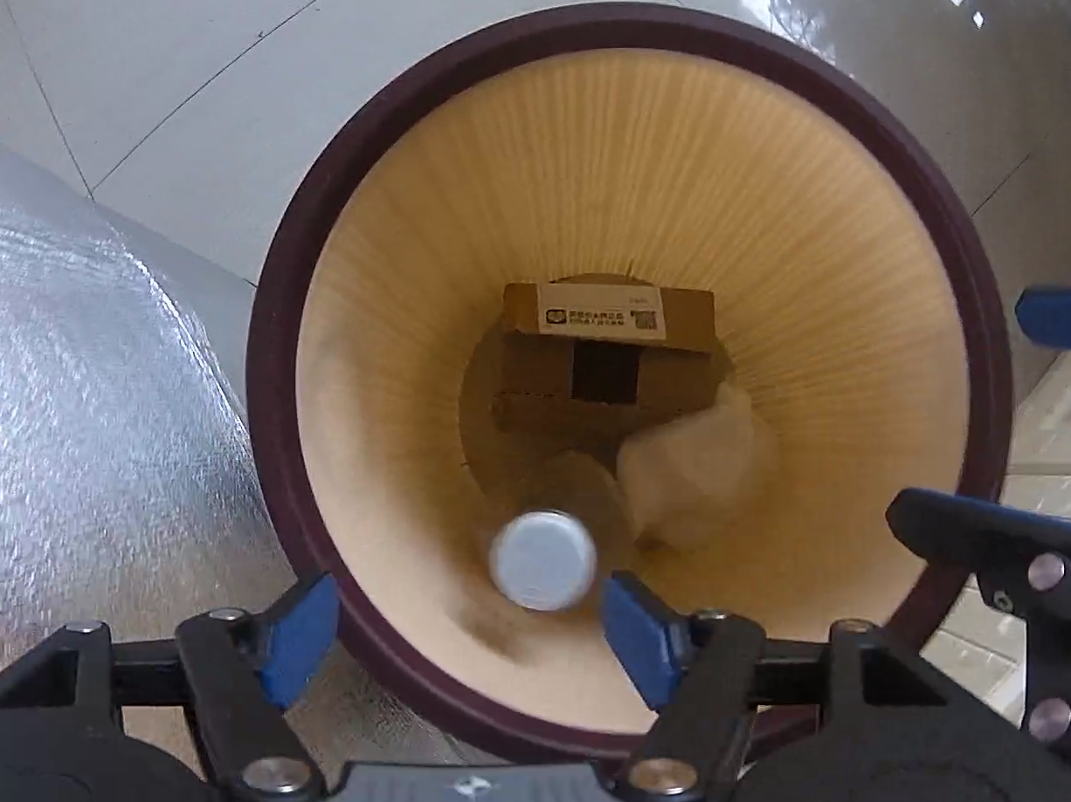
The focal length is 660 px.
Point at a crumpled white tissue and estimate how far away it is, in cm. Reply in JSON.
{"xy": [698, 464], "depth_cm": 35.5}
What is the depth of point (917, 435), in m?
0.213
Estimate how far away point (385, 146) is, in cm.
20.0
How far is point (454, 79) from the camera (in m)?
0.194
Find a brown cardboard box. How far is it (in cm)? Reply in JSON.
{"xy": [606, 351], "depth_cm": 38.8}
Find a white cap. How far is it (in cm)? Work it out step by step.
Pixel: (542, 558)
Edge pixels: (488, 562), (597, 562)
Apparent size = 597 − 488 = 109 px
Physical size ≈ 4.0 cm
Distance from the camera = focal length × physical size / apparent size = 660 × 4.0 / 109 = 24.2 cm
